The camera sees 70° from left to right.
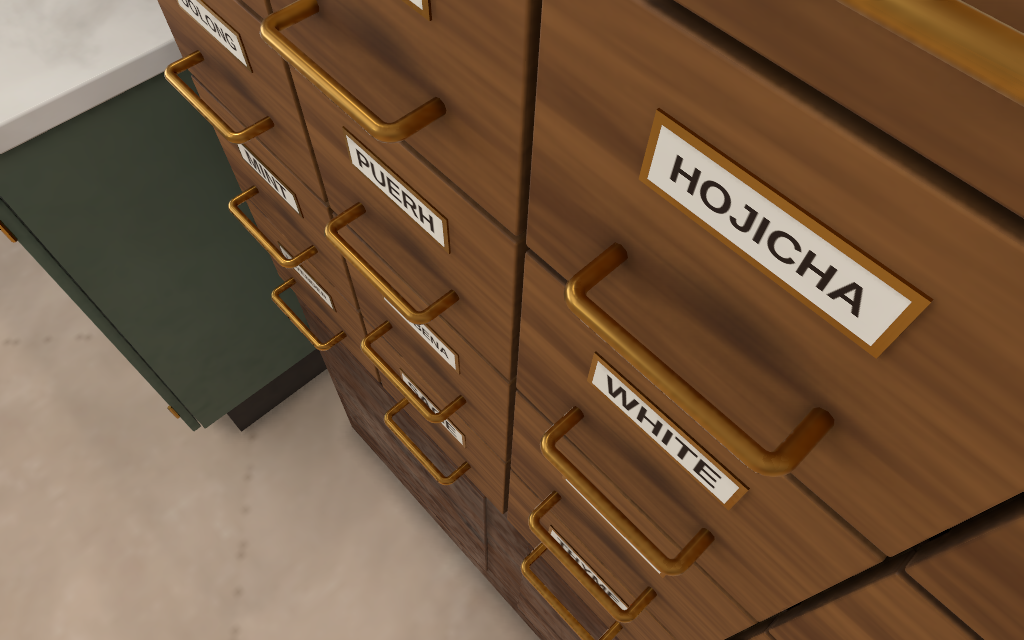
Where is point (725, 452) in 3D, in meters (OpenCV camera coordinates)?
(0.108, 0.067, 0.370)

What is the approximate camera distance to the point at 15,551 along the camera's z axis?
4.696ft

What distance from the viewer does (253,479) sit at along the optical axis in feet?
4.976

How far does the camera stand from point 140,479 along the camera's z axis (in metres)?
1.511

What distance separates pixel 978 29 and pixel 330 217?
583mm

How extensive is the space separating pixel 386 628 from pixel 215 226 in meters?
0.798

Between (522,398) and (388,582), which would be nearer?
(522,398)

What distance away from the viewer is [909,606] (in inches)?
12.90

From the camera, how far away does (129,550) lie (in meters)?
1.438

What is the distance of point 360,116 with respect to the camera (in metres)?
0.365

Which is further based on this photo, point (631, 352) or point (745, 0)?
point (631, 352)

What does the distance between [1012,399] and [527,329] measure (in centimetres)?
28.6

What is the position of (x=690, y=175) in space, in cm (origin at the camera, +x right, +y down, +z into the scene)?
(6.4, -5.2, 26.3)

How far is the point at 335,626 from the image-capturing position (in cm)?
137.6

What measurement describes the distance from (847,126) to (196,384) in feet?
4.397

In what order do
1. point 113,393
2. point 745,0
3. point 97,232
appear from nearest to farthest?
point 745,0 → point 97,232 → point 113,393

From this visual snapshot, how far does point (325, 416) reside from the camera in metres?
1.592

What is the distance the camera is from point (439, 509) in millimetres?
1301

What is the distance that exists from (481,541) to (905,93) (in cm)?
107.5

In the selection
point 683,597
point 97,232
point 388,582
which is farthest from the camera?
point 388,582

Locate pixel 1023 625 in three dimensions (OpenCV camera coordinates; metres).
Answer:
(0.194, 0.116, 0.277)

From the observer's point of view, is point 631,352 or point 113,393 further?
point 113,393

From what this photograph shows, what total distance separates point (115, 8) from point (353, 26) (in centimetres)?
67.5
